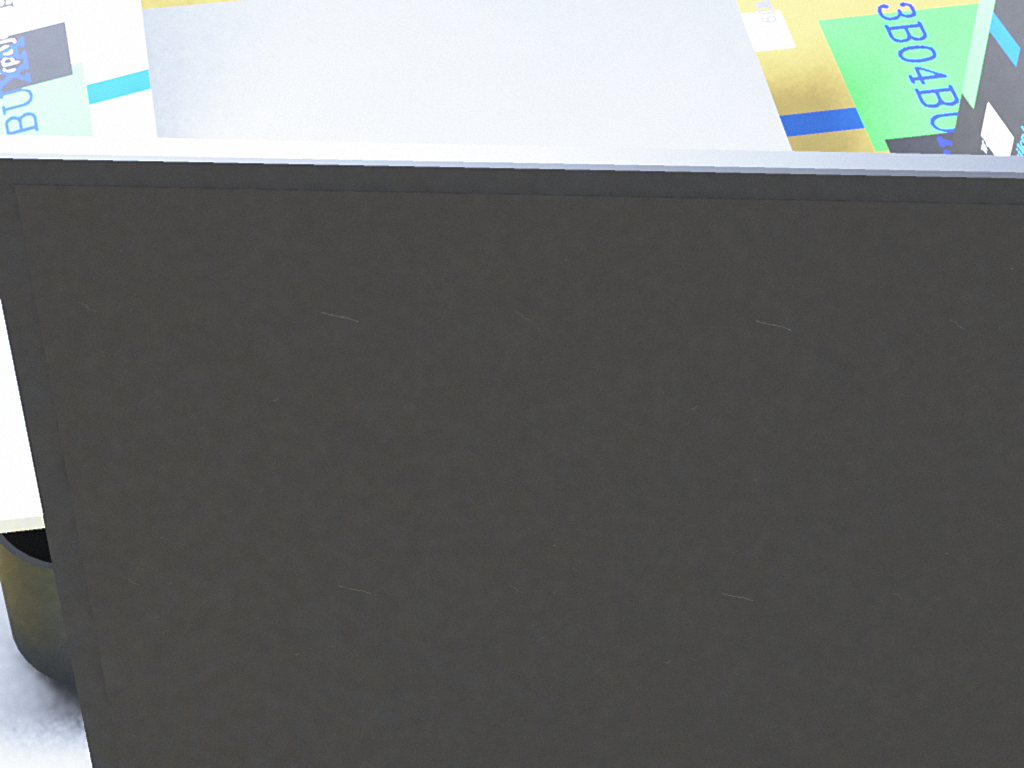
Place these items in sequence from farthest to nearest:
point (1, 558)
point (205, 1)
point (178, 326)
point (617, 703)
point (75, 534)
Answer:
point (205, 1)
point (1, 558)
point (617, 703)
point (75, 534)
point (178, 326)

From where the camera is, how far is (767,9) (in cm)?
135.6

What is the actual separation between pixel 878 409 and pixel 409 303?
127mm

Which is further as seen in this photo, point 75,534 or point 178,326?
point 75,534

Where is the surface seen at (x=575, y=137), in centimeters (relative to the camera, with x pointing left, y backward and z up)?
(-2.7, -100.4, 10.4)

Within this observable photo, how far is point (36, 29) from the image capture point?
86.3 centimetres

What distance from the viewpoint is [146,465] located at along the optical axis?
0.643 meters

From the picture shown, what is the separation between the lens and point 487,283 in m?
0.592

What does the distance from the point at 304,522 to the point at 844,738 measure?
0.614ft

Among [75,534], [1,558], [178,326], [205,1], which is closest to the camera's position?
[178,326]

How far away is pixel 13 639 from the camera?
1.031 metres

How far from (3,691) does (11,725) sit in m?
0.018

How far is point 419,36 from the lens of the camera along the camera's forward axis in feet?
3.444

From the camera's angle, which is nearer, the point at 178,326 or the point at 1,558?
the point at 178,326

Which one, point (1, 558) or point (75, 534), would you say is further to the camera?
point (1, 558)

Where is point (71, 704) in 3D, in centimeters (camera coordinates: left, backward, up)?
(18.6, -100.8, -13.5)

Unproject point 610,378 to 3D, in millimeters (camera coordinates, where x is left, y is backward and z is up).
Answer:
(-25, -616, 1)

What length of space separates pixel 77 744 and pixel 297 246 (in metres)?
0.468

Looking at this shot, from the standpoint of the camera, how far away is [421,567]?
0.673 meters

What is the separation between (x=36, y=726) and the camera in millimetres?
1000

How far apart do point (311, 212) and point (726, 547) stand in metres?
0.165

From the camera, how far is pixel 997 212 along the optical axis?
22.54 inches

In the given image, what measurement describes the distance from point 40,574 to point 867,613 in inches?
15.89
